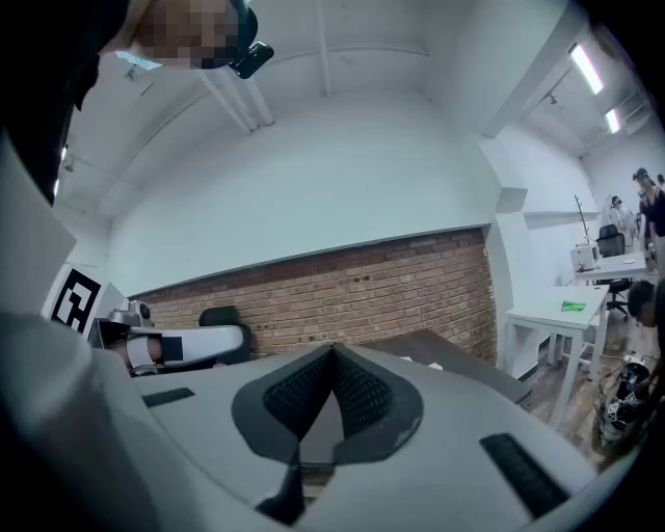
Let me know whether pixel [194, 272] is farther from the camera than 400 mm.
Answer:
yes
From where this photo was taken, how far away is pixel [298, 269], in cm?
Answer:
108.9 cm
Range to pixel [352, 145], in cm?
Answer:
101.0 cm
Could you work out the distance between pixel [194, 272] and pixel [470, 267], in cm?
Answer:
215.6 cm
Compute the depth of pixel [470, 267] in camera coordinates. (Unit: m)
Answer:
0.968 m
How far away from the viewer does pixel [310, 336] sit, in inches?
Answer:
40.8 in
